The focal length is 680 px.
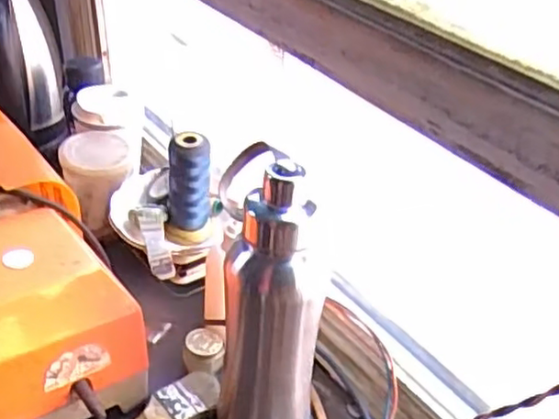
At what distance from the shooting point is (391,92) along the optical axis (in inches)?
20.05

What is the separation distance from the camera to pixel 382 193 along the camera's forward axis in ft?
2.391

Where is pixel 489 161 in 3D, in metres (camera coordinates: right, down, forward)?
(0.136, -0.030, 0.452)

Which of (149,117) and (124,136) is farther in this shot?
(149,117)

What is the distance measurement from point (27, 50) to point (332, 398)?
1.823 ft

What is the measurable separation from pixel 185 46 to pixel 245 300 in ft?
1.172

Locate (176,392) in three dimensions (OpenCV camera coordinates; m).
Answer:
(-0.095, 0.170, 0.611)

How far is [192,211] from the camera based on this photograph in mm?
702

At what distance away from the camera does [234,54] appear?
69.9 centimetres

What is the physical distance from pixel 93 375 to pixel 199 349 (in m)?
0.124

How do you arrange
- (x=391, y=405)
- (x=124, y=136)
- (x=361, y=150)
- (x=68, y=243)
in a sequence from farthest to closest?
1. (x=124, y=136)
2. (x=361, y=150)
3. (x=391, y=405)
4. (x=68, y=243)

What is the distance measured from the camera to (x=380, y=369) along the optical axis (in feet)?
2.033

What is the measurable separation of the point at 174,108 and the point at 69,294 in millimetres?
415

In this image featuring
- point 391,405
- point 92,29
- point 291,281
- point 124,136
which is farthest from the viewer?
point 92,29

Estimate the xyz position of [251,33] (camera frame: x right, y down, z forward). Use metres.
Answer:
(-0.026, -0.162, 0.636)

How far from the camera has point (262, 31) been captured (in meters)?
0.623

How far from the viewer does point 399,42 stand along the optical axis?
48.8cm

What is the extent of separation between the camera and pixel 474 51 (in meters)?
0.450

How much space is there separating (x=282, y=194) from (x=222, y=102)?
0.318 m

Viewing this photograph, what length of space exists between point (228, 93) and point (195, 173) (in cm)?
13.9

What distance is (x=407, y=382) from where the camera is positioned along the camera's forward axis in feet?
1.993

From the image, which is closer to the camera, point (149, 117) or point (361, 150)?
point (361, 150)

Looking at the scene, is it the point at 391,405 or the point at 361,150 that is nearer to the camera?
the point at 391,405
